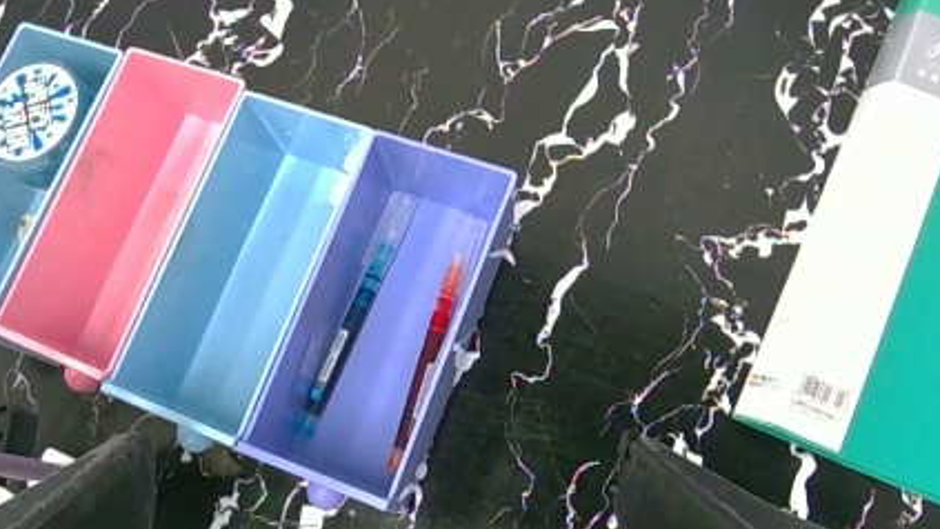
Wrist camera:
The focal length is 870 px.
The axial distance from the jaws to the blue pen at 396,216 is 0.283 m.
